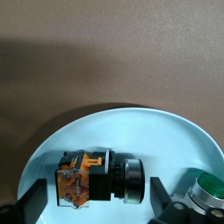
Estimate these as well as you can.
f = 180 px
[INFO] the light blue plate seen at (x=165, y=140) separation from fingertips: 3in
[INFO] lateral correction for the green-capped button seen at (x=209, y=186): right
